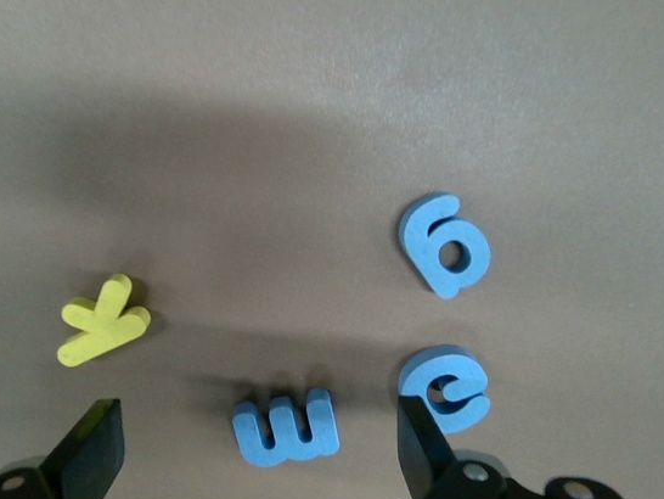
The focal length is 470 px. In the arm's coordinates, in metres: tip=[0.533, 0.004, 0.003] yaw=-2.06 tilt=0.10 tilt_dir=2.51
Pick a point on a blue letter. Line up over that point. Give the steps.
Blue letter: at (286, 426)
Spot straight below the gripper: (261, 391)
Offset right in the image ≈ 0.009 m
Offset up in the image ≈ -0.011 m
Image right, in the arm's axes = (cos(yaw), sin(yaw)) = (cos(-2.06), sin(-2.06)) = (-0.470, -0.883)
Image up, in the arm's axes = (-sin(yaw), cos(yaw)) = (0.883, -0.470)
Move = offset right × image right + offset up × image up = 0.009 × (-0.470, -0.883) + (-0.011) × (0.883, -0.470) = (-0.014, -0.003) m
New position = tip + move = (0.533, 0.004) + (-0.014, -0.003) = (0.519, 0.001) m
Length of the move = √((-0.014)² + (-0.003)²) = 0.014 m
Lined up before moving (within 0.02 m)? 0.014 < 0.02, so yes
